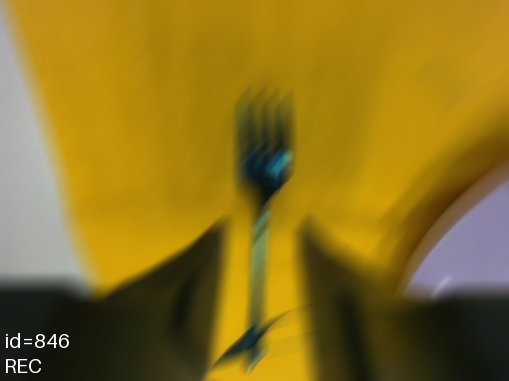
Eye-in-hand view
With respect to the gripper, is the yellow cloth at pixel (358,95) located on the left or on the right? right
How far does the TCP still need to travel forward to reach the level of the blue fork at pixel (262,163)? about 2.2 centimetres
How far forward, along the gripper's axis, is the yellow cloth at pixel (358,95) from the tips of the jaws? about 3.6 centimetres
